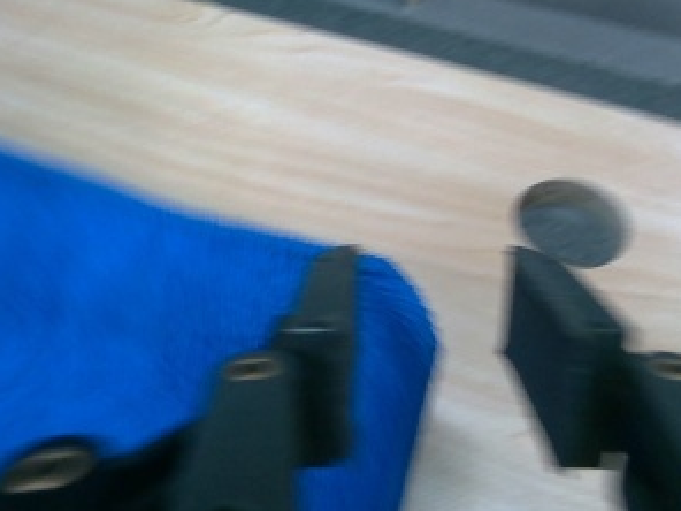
camera to the spot at pixel (408, 132) distance pls
Answer:
It's about 9.9 inches away.
which one closer to camera, the spot at pixel (442, 42) or the spot at pixel (502, 93)?
Answer:
It looks like the spot at pixel (502, 93) is nearer.
Is distance camera to the spot at pixel (327, 346) smaller than 1 inch?
Answer:
no
depth check: the spot at pixel (652, 74) beyond the spot at pixel (277, 159)?
Answer:
yes
What is the depth value of the spot at pixel (189, 325)?
Answer:
I'd estimate 7.7 inches.
What is the distance between the spot at pixel (408, 132) and the spot at pixel (327, 346), measured point to point?
Answer:
I get 7.7 inches.
